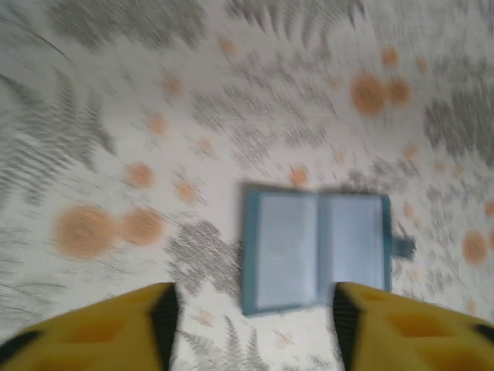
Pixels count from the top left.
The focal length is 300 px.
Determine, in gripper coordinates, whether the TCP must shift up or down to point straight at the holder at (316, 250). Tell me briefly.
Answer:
The gripper should go down.
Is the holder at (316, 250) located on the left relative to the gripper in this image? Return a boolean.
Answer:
false
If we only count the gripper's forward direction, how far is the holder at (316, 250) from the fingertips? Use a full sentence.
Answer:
Only counting the approach direction, the holder at (316, 250) is forward of the fingertip plane by 15 centimetres.
